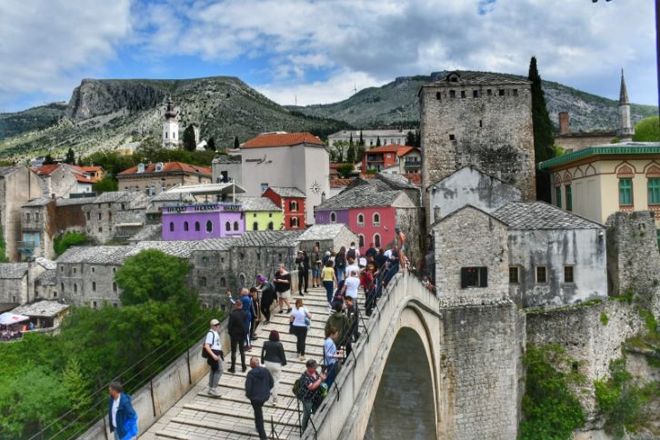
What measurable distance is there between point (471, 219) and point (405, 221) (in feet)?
43.1

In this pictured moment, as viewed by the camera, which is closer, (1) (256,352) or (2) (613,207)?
(1) (256,352)

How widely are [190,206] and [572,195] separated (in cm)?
2863

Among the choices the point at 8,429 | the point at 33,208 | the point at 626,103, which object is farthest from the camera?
the point at 33,208

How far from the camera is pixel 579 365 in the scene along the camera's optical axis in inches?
806

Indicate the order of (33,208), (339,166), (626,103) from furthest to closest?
(339,166), (33,208), (626,103)

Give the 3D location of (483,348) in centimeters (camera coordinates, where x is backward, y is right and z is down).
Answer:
(-1989, 565, 475)

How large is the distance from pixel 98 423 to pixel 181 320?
26.7 metres

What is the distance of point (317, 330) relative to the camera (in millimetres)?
12391

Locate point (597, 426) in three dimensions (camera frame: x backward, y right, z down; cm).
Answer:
(-2059, 1023, 790)

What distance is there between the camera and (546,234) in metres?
20.7

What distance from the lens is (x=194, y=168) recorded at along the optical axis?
222 feet

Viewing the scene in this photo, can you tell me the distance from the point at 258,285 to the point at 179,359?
14.8 feet

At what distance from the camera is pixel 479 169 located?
27.0 meters

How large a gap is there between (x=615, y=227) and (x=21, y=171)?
5541 cm

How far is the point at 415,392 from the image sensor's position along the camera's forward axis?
64.1 feet

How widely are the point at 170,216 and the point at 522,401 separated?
31.9 m

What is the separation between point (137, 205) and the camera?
52.0 meters

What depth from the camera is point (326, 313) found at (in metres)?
13.6

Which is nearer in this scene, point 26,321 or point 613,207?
point 613,207

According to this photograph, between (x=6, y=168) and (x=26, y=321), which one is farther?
(x=6, y=168)

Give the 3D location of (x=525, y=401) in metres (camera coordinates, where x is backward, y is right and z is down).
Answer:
(-20.47, 7.44, 6.89)

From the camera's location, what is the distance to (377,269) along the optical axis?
1589cm
